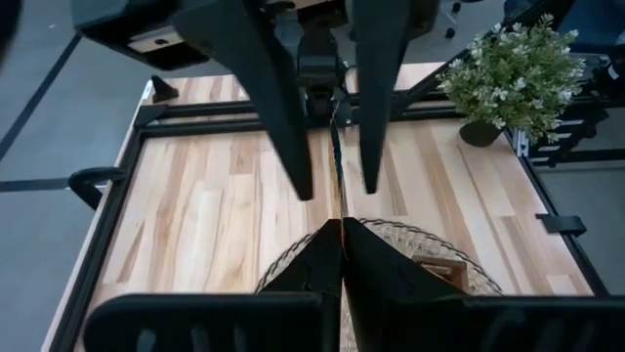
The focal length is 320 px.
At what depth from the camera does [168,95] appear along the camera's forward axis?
2.343ft

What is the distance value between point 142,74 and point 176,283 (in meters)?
2.209

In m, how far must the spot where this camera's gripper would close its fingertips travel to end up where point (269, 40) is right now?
0.080

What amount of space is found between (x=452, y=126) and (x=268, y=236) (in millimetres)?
433

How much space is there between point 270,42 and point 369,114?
50 mm

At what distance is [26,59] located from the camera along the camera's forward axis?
2382 mm

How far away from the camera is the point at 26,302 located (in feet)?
4.278

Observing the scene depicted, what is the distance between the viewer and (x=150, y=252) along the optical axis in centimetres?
50.7

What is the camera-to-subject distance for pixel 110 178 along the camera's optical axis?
0.566 meters

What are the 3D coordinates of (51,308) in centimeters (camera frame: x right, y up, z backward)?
(-108.1, -53.0, -128.2)

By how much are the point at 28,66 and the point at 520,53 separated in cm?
314.0

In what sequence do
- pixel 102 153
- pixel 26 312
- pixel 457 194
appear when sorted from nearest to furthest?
pixel 457 194
pixel 26 312
pixel 102 153

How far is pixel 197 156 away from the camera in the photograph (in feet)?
2.050

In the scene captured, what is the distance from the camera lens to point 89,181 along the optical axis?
0.561 meters

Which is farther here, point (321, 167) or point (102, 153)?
point (102, 153)

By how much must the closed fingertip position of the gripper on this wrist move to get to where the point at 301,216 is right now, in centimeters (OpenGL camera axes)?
(-3.3, -4.4, -42.7)

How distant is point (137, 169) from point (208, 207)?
0.599 ft

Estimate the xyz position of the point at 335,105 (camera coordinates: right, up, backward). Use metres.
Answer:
(0.040, 0.141, -0.602)

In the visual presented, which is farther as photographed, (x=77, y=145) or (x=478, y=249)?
(x=77, y=145)

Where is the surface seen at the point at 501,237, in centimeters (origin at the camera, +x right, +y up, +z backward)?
(29.8, -9.2, -50.0)

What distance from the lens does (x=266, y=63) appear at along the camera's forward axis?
117mm

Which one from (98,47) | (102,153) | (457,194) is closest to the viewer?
(457,194)

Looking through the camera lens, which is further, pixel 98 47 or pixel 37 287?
pixel 98 47

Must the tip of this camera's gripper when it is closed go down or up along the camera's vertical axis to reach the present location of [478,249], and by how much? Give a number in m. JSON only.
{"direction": "down", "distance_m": 0.091}

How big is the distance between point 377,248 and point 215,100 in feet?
2.308

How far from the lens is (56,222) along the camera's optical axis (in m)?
1.528

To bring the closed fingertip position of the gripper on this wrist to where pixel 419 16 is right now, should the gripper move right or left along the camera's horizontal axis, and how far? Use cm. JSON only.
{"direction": "right", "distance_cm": 3.2}
